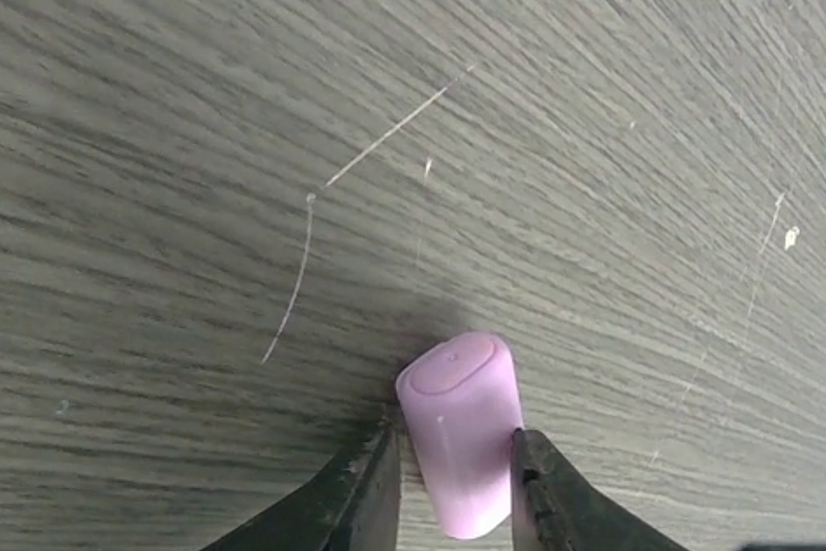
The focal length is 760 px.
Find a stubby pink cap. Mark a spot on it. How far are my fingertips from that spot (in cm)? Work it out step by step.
Where the fingertips would meet: pixel (450, 439), depth: about 14.9 cm
Stubby pink cap: pixel (463, 429), depth: about 14.2 cm
Forward = object depth - fingertip depth = 14.2 - 14.9 = -0.7 cm
Right of the fingertips: about 0.3 cm
Down from the fingertips: about -0.3 cm
Straight-line distance = sqrt(forward^2 + right^2 + down^2) = sqrt((-0.7)^2 + 0.3^2 + (-0.3)^2) = 0.8 cm
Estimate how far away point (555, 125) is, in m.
0.148
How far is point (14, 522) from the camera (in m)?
0.107
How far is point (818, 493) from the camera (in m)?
0.353
